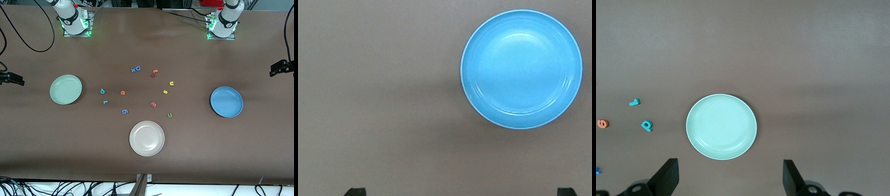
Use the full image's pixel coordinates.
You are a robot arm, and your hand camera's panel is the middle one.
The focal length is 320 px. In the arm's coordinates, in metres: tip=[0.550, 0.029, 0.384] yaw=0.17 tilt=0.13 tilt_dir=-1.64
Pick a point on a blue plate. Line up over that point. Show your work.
Blue plate: at (521, 70)
Spot straight below the gripper: (483, 62)
Offset right in the picture ≈ 0.062 m
Offset up in the picture ≈ -0.015 m
Picture right, in the arm's axes = (cos(yaw), sin(yaw)) = (cos(0.17), sin(0.17)) = (0.986, 0.169)
Picture up, in the arm's axes = (-sin(yaw), cos(yaw)) = (-0.169, 0.986)
Move = offset right × picture right + offset up × picture up = 0.062 × (0.986, 0.169) + (-0.015) × (-0.169, 0.986) = (0.064, -0.004) m
New position = tip + move = (0.550, 0.029) + (0.064, -0.004) = (0.614, 0.025) m
Length of the move = √(0.064² + (-0.004)²) = 0.064 m
Lined up before moving (within 0.02 m)? 0.064 ≥ 0.02, so no
